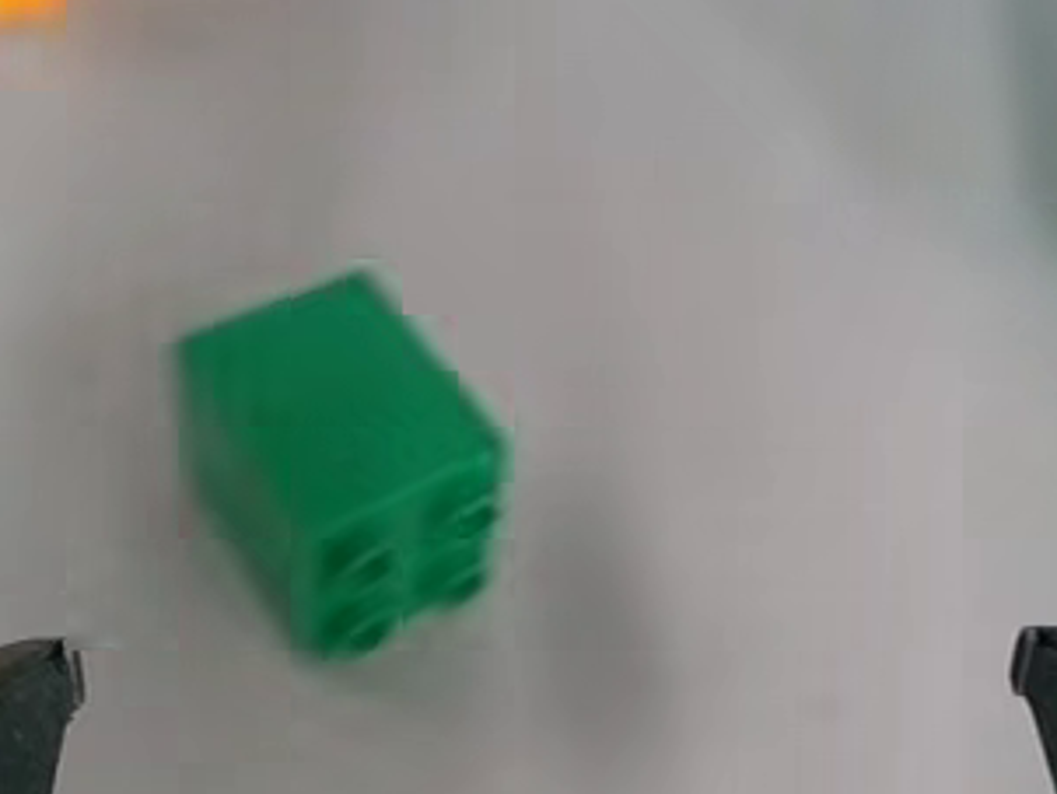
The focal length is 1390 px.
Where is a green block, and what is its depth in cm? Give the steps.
Position in the image: (348, 463)
Edges: (271, 307), (422, 610)
Size in the image = √((422 - 271)² + (610 - 307)²) = 339 px
Real size ≈ 4.7 cm
Depth = focal length × real size / size in the image = 1390 × 4.7 / 339 = 19.3 cm
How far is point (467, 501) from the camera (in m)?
0.183
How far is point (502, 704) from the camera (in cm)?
19.6
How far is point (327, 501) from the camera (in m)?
0.172
